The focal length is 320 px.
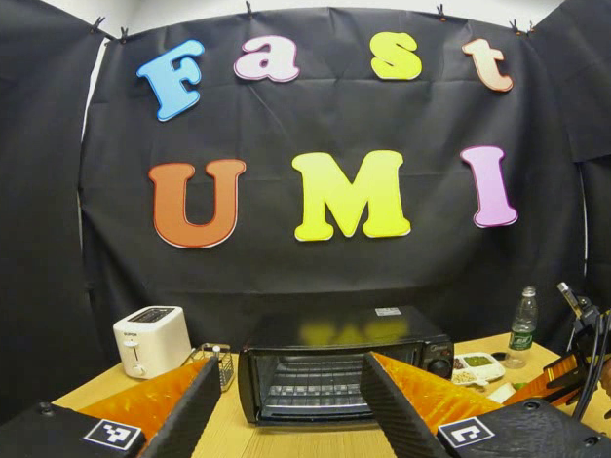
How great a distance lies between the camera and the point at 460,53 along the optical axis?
833 mm

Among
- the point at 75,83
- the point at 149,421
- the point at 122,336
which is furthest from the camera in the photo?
the point at 75,83

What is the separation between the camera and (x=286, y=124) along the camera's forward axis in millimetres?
858

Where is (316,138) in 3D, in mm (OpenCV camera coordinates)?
(32, -292, 856)

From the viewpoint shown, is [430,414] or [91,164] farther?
[91,164]

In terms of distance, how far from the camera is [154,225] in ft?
2.756

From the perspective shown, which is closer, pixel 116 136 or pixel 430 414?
pixel 430 414

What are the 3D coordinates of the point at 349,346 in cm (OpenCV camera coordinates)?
(6.3, 18.8, 40.8)

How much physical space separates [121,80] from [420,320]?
1.214m

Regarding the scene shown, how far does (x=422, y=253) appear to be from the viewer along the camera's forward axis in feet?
2.699

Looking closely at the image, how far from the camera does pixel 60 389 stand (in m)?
0.593

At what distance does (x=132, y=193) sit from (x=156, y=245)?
0.200 meters

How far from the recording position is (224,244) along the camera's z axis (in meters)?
0.837

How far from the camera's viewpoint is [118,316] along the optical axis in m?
0.834

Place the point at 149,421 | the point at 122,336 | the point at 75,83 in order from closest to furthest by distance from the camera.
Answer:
1. the point at 149,421
2. the point at 122,336
3. the point at 75,83

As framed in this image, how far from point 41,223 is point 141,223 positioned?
0.321 metres

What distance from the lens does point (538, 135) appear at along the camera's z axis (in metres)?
0.805

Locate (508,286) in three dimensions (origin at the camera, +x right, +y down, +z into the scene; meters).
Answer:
(0.632, 0.202, 0.807)

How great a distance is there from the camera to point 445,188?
0.828m

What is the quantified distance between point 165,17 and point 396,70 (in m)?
0.976

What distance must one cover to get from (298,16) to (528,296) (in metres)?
1.175

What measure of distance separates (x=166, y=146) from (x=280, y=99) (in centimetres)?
38.2

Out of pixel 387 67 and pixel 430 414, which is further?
pixel 387 67
